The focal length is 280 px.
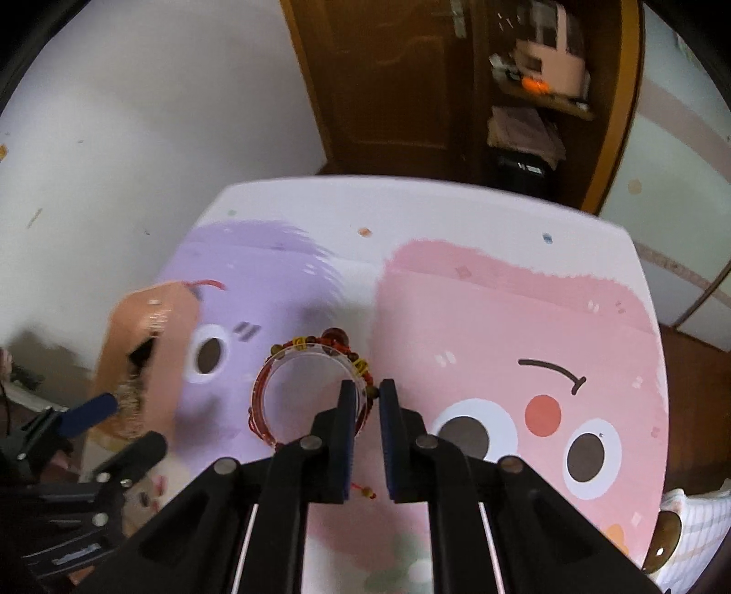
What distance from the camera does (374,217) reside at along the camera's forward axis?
0.315m

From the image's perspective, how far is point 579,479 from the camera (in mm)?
142

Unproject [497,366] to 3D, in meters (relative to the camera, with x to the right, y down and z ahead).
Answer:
(0.106, 0.042, 0.206)

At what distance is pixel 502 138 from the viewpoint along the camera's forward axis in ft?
2.504

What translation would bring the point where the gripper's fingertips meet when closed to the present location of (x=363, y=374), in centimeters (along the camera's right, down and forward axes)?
(-0.2, -0.8, 0.4)

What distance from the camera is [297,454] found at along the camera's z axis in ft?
0.238

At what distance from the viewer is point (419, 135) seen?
1.226 m

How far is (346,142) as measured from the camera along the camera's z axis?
1.395 meters

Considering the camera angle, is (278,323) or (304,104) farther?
(304,104)

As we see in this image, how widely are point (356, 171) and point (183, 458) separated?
171.4 centimetres

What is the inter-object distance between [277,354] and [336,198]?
27.1 centimetres

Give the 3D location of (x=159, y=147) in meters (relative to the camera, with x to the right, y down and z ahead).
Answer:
(-0.652, -0.529, 0.582)

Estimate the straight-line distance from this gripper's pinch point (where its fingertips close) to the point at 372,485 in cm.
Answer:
9.8

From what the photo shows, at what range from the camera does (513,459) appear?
66mm

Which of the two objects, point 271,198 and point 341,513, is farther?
point 271,198

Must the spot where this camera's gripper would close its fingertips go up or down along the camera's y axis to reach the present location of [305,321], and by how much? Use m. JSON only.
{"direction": "up", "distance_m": 0.030}

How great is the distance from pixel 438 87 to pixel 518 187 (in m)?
0.635

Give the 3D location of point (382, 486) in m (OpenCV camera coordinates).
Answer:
(0.012, 0.123, 0.173)

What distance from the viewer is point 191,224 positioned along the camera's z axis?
2.711 ft

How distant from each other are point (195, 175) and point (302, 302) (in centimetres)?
87.7

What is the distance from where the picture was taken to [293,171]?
4.161 ft

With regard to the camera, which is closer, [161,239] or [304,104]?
[161,239]

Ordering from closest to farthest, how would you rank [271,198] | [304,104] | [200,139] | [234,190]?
[271,198], [234,190], [200,139], [304,104]

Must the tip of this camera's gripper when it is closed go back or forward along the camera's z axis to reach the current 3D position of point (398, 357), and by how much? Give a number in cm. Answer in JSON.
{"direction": "forward", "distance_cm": 9.4}

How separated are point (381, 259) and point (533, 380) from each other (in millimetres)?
183

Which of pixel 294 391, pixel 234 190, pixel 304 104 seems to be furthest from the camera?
pixel 304 104

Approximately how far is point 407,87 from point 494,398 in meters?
1.407
